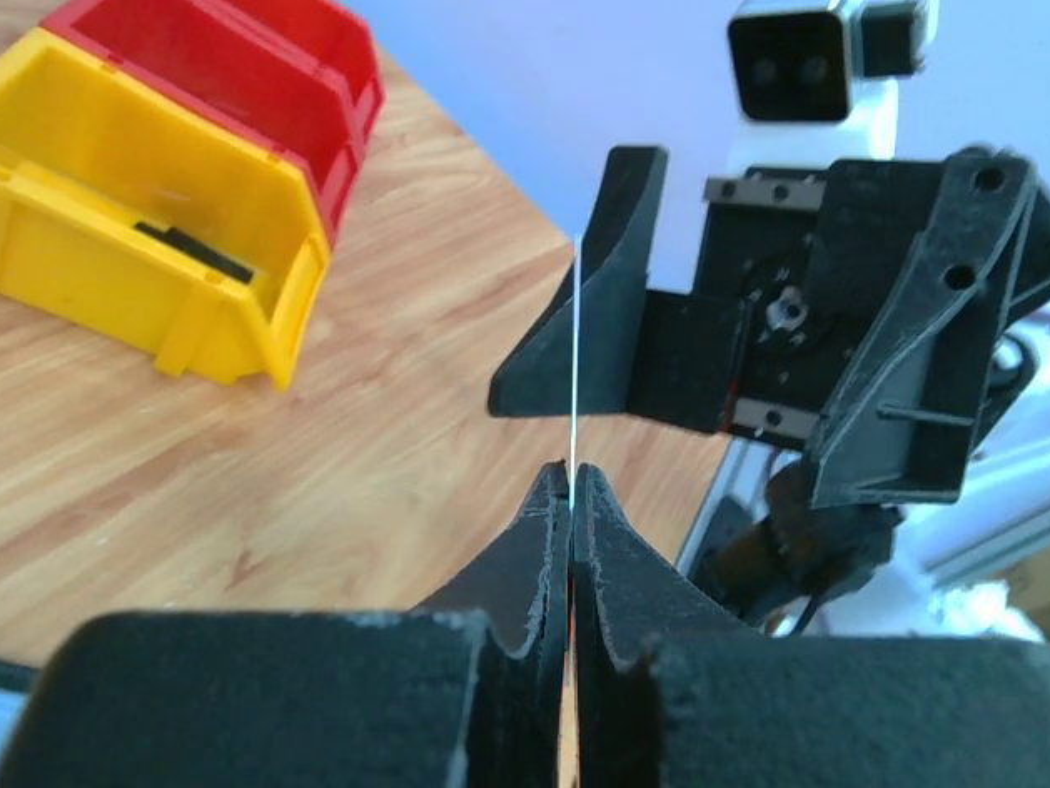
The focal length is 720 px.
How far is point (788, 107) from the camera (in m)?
0.26
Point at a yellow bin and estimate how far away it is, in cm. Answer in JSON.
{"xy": [187, 286], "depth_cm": 34.1}
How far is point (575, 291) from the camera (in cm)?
23.2
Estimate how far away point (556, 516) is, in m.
0.11
